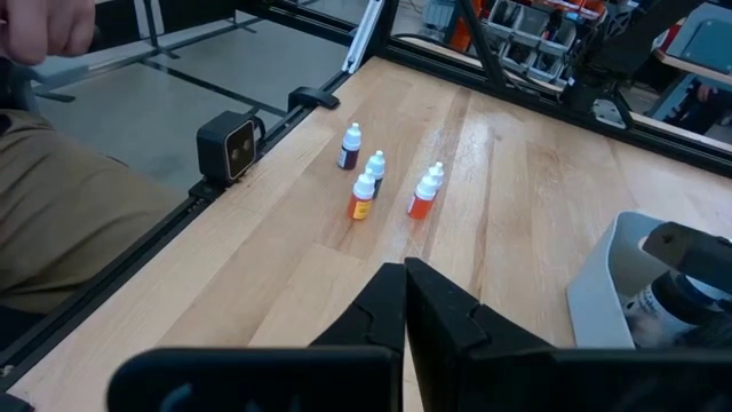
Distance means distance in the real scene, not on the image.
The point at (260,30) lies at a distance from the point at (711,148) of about 298cm.
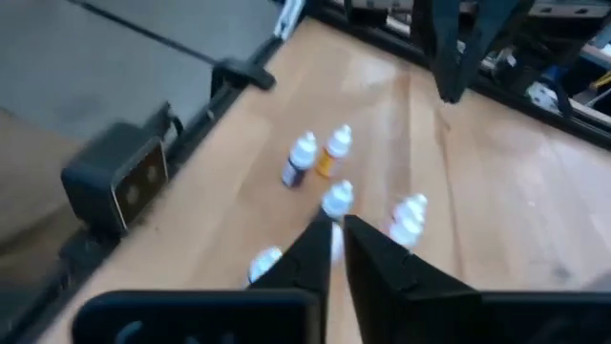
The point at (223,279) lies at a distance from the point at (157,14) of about 222cm.
